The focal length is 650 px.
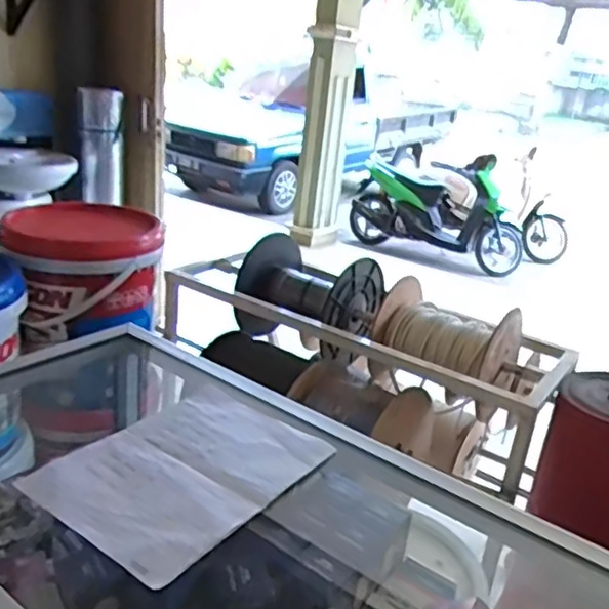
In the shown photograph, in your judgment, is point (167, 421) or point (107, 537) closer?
point (107, 537)

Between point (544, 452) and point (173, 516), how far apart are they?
1109mm

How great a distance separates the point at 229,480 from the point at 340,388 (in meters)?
0.868

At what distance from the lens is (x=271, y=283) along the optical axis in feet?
5.881

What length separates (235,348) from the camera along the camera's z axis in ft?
5.471

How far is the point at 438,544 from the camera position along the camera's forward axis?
1067 millimetres

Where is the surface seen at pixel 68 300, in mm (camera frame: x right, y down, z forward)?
(-456, -7, 1254)

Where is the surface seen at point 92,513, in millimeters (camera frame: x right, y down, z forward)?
(-173, 170, 530)

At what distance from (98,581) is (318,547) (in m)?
0.200

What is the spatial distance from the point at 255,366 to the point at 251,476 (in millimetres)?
1067

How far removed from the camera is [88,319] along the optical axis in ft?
4.150

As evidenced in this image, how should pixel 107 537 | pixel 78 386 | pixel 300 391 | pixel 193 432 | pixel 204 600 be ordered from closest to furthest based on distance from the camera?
pixel 107 537
pixel 204 600
pixel 193 432
pixel 78 386
pixel 300 391

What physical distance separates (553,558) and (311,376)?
0.738 m

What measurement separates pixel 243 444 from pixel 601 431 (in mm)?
990

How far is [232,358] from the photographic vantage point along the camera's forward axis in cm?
161.7

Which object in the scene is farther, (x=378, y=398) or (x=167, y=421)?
(x=378, y=398)

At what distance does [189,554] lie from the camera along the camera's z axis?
0.505 meters

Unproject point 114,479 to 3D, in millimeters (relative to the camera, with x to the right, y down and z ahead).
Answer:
(-170, 156, 580)

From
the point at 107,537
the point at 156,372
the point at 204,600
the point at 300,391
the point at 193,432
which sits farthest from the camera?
the point at 300,391

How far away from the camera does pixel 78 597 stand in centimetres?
58.4

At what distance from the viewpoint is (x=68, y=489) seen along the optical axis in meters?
0.546

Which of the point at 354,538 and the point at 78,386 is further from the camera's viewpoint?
the point at 78,386

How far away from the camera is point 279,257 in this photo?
71.64 inches
